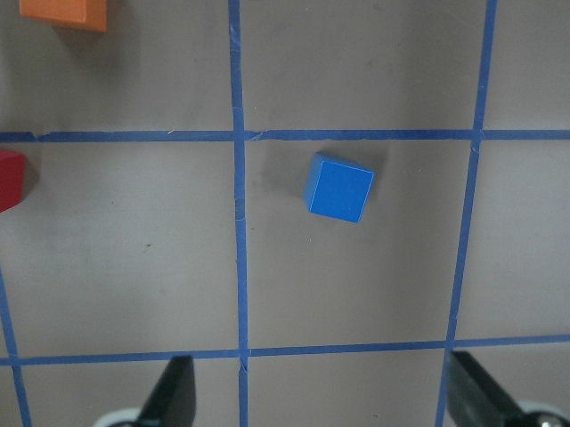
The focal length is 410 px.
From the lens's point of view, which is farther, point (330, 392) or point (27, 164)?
point (330, 392)

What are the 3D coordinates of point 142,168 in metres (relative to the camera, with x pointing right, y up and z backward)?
(-0.139, 0.043, -0.397)

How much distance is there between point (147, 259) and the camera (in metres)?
0.422

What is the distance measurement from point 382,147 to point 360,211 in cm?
7.8

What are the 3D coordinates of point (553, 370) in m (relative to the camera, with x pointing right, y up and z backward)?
(0.323, -0.191, -0.499)

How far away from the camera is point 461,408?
0.432 ft

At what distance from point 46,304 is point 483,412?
43.6 centimetres

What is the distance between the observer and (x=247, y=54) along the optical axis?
1.237ft

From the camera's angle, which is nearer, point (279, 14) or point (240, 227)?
point (279, 14)

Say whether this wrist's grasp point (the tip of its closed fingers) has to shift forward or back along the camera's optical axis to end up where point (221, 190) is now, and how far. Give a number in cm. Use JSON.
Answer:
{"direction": "forward", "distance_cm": 24.8}

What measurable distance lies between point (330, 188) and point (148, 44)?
8.14 inches

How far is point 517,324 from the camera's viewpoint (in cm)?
47.6

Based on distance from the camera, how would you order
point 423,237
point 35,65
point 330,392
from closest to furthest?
1. point 35,65
2. point 423,237
3. point 330,392

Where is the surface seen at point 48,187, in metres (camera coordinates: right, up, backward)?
(-0.228, 0.025, -0.395)

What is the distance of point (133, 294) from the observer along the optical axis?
1.413ft

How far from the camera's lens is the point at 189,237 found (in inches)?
16.48

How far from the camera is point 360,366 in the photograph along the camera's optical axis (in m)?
0.475

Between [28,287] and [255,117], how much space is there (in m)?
0.288

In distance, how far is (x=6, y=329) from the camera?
0.431 metres

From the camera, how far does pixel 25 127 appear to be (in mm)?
379

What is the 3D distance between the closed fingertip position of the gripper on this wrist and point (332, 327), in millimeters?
309

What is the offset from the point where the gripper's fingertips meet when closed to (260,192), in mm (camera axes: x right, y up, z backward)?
(-38, 79, -252)

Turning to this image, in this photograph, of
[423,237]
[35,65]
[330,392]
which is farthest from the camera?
[330,392]

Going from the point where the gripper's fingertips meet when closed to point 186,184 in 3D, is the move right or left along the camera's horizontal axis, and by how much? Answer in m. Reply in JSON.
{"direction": "left", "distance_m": 0.110}

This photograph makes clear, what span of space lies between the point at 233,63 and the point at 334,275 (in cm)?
23.5

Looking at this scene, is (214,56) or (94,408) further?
(94,408)

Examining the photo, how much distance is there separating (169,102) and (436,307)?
0.354 meters
